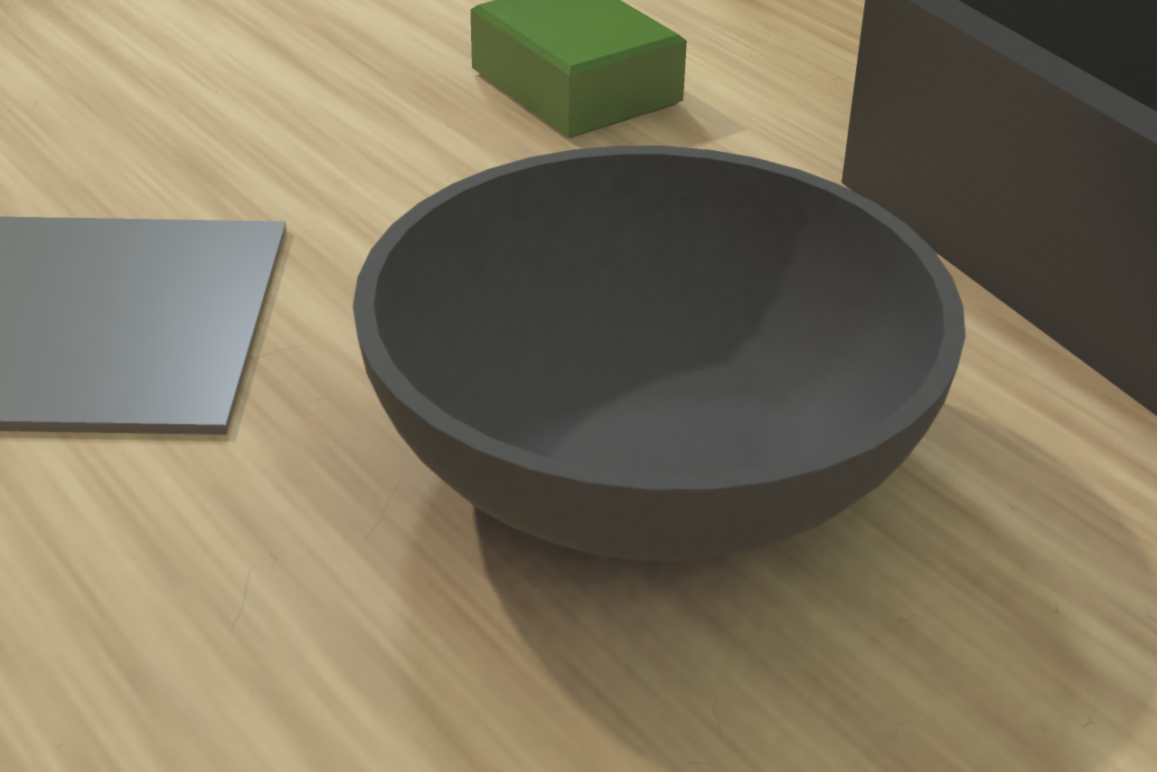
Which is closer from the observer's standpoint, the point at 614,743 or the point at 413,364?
the point at 614,743

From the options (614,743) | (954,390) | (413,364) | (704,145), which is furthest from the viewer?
(704,145)

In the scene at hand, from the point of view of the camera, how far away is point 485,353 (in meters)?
0.259

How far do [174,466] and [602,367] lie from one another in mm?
70

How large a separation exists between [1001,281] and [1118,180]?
0.037m

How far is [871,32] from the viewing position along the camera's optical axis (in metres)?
0.300

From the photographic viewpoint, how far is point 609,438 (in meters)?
0.250

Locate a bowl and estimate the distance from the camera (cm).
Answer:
(657, 346), 26.9 cm

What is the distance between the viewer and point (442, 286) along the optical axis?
0.841 ft

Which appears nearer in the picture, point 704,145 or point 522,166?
point 522,166

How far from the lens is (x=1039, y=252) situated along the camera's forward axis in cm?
27.6

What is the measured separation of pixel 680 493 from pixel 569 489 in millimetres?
14

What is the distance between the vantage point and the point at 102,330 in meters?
0.274

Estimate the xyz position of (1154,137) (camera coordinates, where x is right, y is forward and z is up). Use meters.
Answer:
(0.089, 0.248, 0.038)

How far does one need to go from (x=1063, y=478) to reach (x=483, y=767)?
4.13 inches

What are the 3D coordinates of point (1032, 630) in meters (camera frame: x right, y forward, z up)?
(0.063, 0.224, -0.034)

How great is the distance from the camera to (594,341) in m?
0.269

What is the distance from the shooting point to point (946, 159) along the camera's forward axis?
0.291 meters
